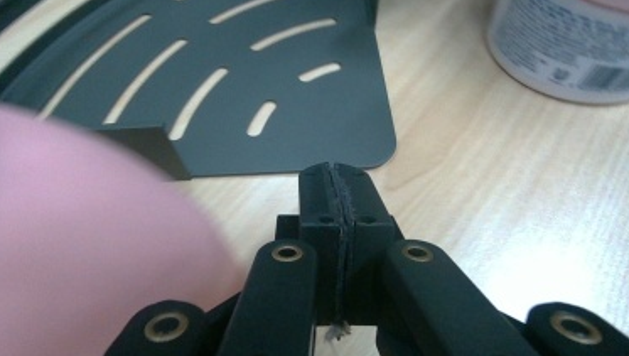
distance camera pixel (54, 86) 20.9 cm
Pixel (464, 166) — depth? 17.5 cm
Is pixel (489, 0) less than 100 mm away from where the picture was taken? no
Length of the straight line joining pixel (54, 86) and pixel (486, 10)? 26.7 cm
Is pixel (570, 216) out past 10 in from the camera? no
